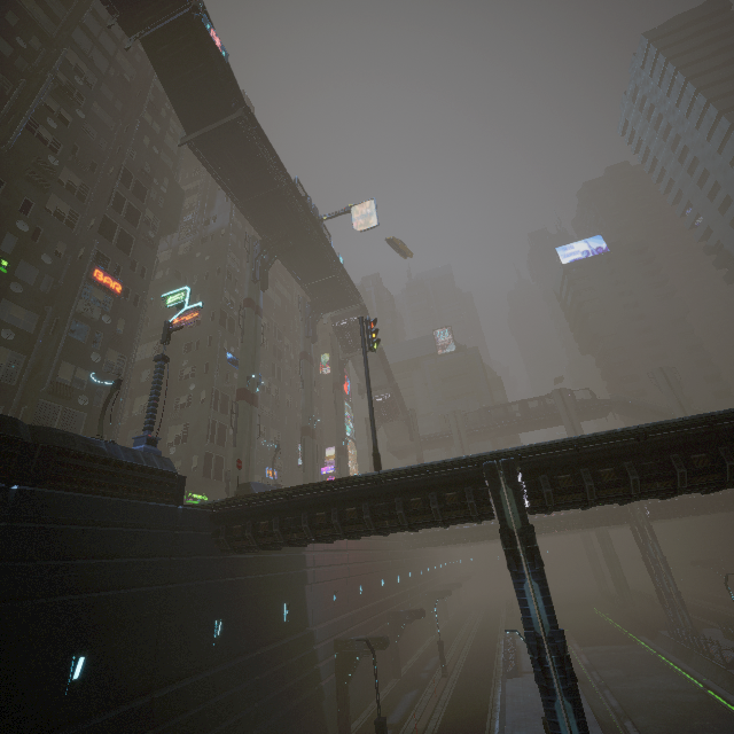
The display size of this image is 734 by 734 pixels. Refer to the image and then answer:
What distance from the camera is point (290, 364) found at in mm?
53688

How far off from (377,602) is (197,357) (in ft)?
92.8

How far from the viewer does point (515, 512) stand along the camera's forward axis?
13.1 m

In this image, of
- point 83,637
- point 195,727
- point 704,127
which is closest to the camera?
point 83,637

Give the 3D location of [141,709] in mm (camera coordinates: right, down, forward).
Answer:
(-7220, 10968, 11758)

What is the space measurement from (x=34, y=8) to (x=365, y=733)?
182ft

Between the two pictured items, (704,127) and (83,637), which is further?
(704,127)

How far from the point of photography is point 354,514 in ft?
47.8

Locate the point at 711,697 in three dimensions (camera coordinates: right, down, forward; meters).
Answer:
(22.87, 21.96, 24.36)

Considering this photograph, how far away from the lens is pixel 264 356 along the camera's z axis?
46.8m

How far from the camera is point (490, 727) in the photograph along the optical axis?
70.1 feet

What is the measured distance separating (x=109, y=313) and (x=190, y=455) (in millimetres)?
12734

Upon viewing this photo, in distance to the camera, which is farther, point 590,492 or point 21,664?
point 590,492

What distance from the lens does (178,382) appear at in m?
34.9

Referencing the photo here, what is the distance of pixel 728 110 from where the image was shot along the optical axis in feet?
165

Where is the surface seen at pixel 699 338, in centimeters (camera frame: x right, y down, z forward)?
(6084, -515, 6725)

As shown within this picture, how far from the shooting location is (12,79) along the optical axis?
24.4 metres

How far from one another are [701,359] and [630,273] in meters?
21.8

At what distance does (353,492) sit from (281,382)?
1430 inches

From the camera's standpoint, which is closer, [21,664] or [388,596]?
[21,664]

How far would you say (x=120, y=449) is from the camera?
46.7 feet

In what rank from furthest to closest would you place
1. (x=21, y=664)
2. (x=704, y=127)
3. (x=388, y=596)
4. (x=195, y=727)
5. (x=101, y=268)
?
(x=704, y=127) → (x=388, y=596) → (x=101, y=268) → (x=195, y=727) → (x=21, y=664)

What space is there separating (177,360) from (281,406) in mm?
15025
